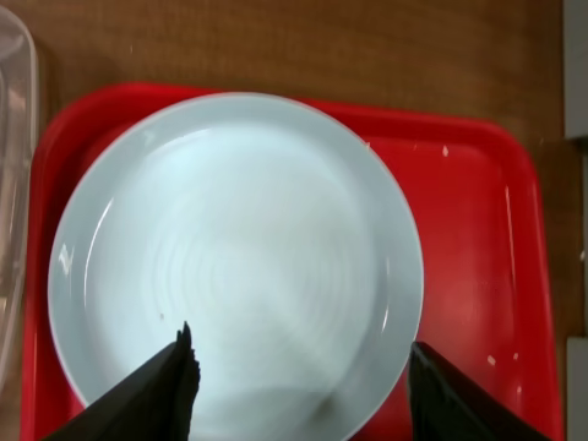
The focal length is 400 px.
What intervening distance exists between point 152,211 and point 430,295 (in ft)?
0.565

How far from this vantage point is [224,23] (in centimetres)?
23.1

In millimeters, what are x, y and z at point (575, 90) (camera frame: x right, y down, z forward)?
(220, -102, 304)

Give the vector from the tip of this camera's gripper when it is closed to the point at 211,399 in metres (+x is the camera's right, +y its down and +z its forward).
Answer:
(-0.043, 0.056, 0.105)

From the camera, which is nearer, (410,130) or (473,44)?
(410,130)

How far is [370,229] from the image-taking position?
0.230m

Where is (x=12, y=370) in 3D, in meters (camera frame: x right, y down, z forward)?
(-0.125, 0.067, 0.176)

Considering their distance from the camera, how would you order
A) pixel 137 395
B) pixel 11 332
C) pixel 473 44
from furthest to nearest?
pixel 473 44
pixel 11 332
pixel 137 395

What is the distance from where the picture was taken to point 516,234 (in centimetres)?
27.2

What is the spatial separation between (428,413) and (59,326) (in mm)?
159

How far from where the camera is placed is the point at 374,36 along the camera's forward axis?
263 mm

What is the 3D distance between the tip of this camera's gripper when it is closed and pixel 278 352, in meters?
0.124

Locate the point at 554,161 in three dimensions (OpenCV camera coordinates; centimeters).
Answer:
(20.2, -4.6, 30.2)

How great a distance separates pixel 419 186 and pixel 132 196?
0.171m

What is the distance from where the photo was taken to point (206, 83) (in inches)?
8.80

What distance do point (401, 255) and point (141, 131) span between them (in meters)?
0.153

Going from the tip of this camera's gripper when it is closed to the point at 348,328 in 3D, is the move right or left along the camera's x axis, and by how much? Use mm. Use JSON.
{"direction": "right", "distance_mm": 30}

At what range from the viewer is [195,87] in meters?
0.221

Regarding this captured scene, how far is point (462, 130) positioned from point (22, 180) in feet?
0.825

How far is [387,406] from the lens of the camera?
0.754 feet

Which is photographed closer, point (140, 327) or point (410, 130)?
point (140, 327)

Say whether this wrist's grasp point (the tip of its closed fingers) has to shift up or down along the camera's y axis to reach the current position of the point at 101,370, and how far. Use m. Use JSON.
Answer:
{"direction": "down", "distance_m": 0.035}

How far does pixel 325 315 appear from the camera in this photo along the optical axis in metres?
0.223

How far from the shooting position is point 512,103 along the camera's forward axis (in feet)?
0.970

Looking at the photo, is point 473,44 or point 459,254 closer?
point 459,254

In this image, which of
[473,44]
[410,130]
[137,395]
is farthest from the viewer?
[473,44]

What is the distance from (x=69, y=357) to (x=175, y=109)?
0.122 m
